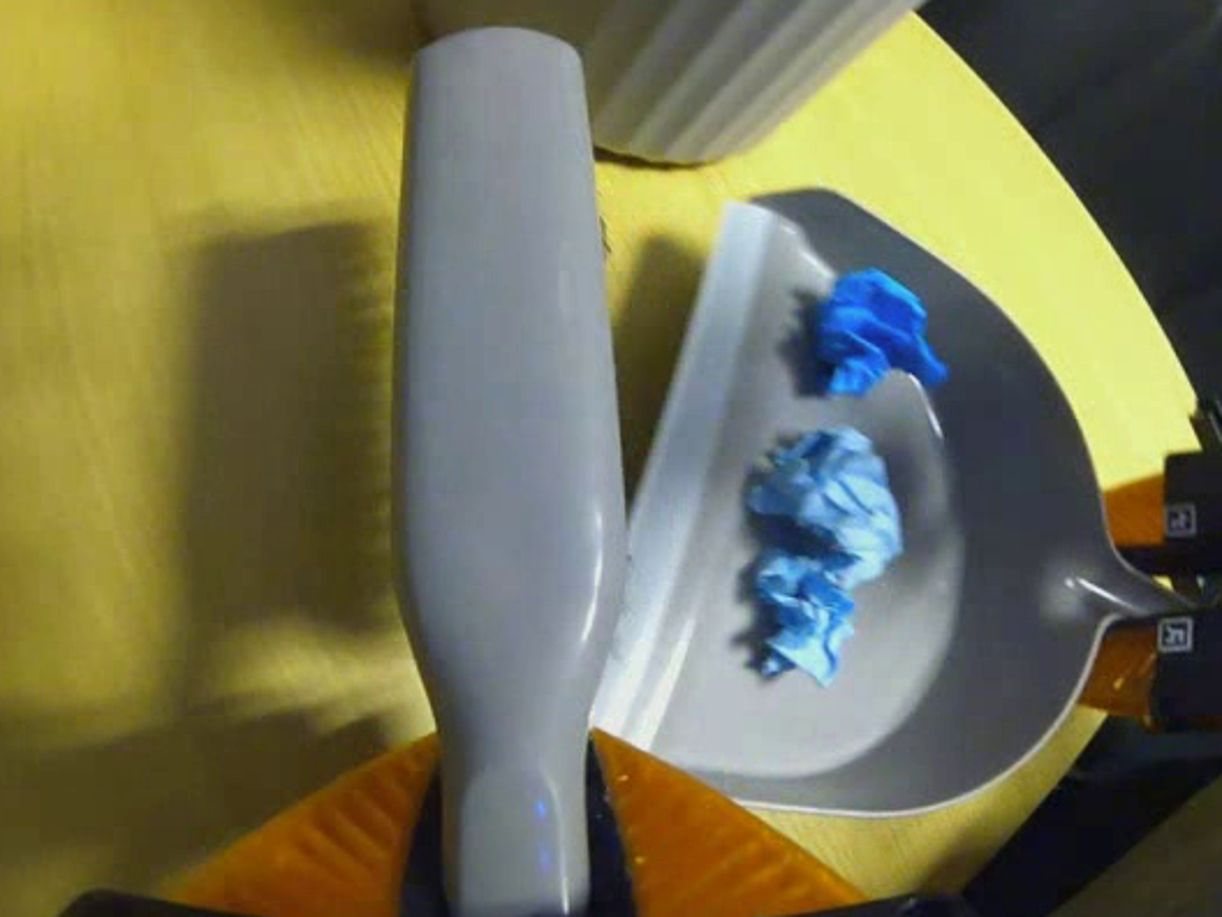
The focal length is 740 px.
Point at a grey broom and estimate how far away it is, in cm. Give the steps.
Location: (503, 448)
Endpoints: (413, 639), (612, 625)
Span in the image = √((612 - 413)² + (639 - 625)²) = 199 px
Real span ≈ 2.6 cm
Distance = focal length · real span / span in the image = 740 · 2.6 / 199 = 9.7 cm
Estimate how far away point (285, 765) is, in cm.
16.5
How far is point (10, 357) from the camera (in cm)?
17.1
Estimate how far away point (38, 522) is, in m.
0.164
